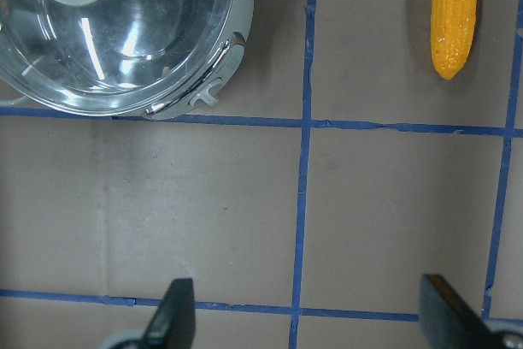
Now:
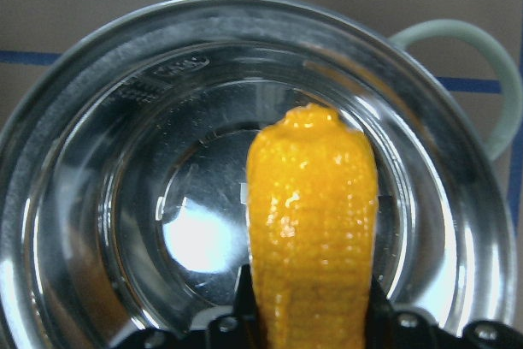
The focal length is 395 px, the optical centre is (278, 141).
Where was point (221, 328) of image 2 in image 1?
on the gripper
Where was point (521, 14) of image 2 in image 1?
out of view
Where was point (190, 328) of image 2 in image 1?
on the gripper
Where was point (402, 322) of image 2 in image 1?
on the gripper
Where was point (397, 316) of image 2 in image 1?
on the gripper
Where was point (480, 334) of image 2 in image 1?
on the gripper
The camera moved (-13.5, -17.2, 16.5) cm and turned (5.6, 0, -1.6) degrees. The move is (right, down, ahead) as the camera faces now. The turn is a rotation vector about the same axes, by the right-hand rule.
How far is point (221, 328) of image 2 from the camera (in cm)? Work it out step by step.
Match in image 1: it moves with the camera, so can't triangulate
Depth: about 11.0 cm
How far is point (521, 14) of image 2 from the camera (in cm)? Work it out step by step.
Match in image 1: out of view, so can't triangulate
Depth: about 29.2 cm
